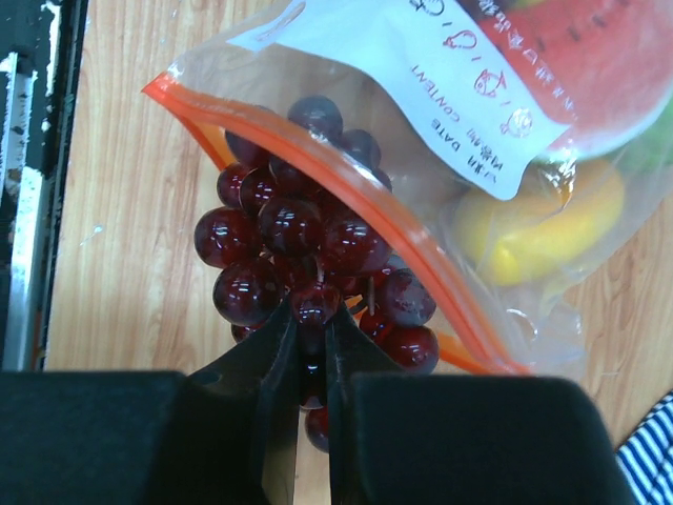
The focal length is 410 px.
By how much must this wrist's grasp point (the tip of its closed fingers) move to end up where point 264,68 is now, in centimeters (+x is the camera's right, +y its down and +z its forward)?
(-2.6, -10.5, 4.4)

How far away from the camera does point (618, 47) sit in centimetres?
18.7

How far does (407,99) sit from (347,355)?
83 millimetres

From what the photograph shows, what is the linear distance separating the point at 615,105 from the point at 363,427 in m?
0.21

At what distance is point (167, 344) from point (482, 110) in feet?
0.68

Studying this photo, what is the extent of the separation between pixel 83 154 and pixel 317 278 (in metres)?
0.18

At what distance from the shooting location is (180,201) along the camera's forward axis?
23.5 cm

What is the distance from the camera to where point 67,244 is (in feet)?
0.74

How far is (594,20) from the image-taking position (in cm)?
19.0

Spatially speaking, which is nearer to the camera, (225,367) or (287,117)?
(225,367)

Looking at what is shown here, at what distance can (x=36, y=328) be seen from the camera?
228 mm

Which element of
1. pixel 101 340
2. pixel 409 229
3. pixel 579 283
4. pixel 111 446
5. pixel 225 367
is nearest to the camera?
pixel 111 446

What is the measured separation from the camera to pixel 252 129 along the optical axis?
0.387 feet

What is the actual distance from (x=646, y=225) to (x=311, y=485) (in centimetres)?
29.8

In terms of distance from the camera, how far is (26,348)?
227 millimetres

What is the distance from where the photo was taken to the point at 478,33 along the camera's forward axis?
0.470ft

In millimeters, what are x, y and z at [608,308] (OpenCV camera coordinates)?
(200, 43, 295)

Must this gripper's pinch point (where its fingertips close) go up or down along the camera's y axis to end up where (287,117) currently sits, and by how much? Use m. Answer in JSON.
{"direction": "up", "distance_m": 0.060}

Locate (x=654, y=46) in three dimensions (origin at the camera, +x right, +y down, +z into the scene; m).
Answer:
(0.149, -0.094, 0.188)

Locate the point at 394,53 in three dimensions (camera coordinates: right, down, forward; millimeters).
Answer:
(20, -63, 131)

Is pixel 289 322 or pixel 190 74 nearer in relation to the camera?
pixel 289 322

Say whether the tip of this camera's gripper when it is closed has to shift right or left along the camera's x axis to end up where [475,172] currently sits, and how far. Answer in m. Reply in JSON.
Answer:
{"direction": "right", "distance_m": 0.053}

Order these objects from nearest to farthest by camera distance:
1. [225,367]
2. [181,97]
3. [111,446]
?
1. [111,446]
2. [225,367]
3. [181,97]

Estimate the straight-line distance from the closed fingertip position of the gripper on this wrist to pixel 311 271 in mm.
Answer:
29

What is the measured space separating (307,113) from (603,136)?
5.41 inches

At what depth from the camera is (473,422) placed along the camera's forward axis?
0.03m

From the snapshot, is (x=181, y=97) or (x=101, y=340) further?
(x=101, y=340)
